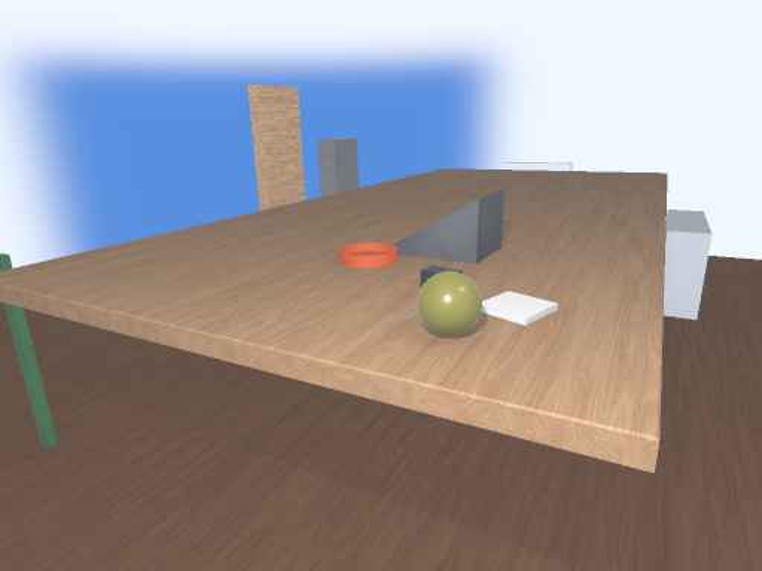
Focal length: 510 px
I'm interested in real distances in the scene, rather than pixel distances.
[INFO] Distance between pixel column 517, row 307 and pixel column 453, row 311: 5 in
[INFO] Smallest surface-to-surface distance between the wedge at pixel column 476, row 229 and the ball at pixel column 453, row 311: 10 in
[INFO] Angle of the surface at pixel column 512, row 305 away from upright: 90°
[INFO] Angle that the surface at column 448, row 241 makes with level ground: 90°
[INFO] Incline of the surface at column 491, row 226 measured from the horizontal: 90°
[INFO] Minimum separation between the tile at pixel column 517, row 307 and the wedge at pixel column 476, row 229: 6 in
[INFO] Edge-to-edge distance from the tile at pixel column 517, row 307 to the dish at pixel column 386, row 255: 9 in
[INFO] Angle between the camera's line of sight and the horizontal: 18°
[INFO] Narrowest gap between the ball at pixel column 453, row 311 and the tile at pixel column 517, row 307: 2 in
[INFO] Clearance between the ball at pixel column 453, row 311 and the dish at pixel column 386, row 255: 9 in
